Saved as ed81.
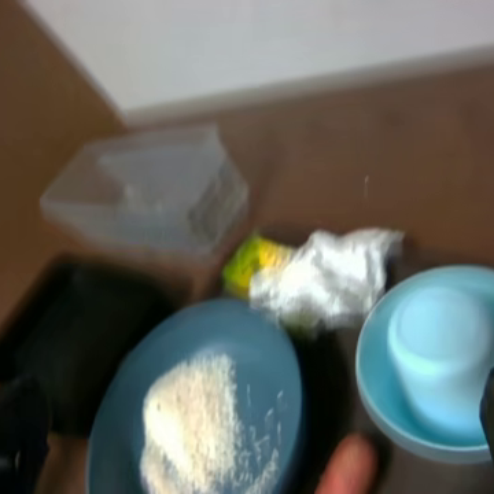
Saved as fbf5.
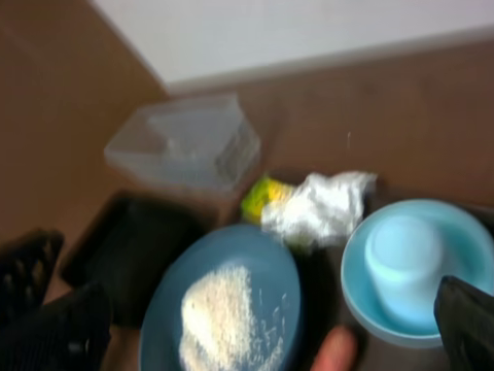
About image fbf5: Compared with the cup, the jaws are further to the left in the image.
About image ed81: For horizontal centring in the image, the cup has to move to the left.
